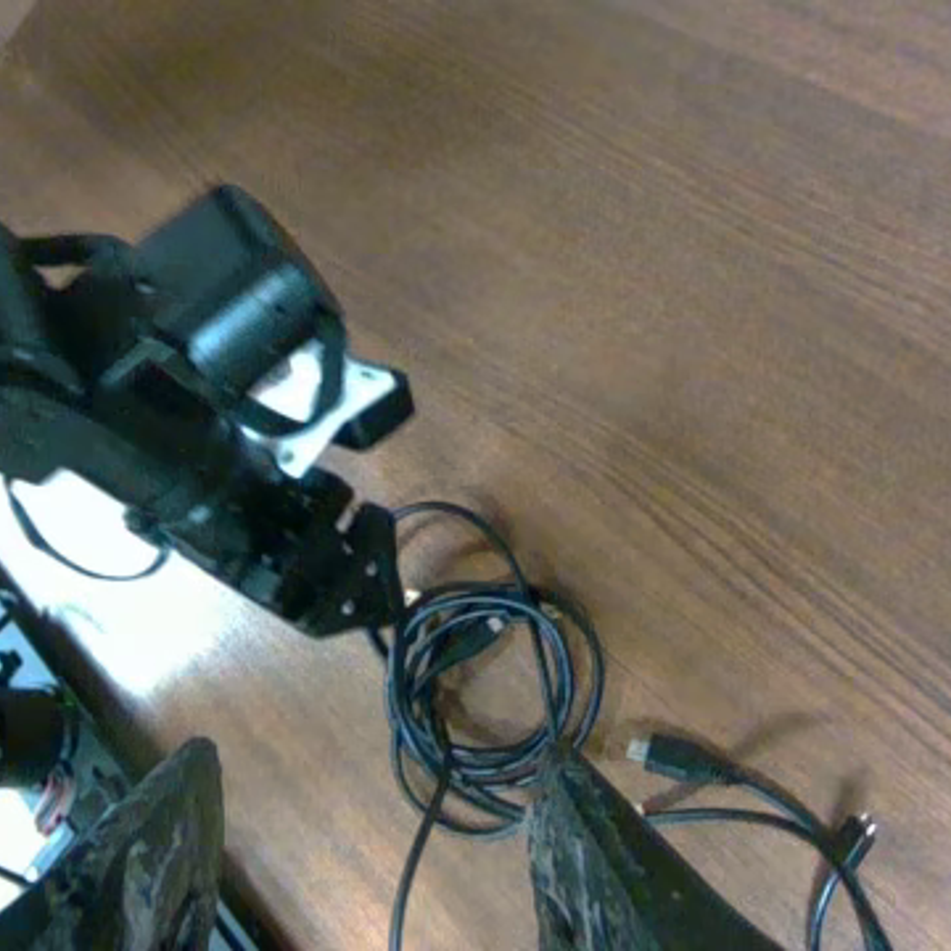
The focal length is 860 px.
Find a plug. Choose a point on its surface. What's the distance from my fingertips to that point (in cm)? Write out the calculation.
Where the fingertips would meet: at (378, 788), depth ≈ 9.5 cm
Plug: at (680, 756), depth ≈ 44.2 cm
Ahead = object depth − fingertip depth = 44.2 − 9.5 = 34.7 cm
Right of the fingertips ≈ 15.5 cm
Down from the fingertips ≈ 11.2 cm
Distance = √(ahead² + right² + down²) = √(34.7² + 15.5² + 11.2²) = 39.6 cm
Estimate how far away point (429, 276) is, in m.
0.582
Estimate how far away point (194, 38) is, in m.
0.735
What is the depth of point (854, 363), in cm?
46.4
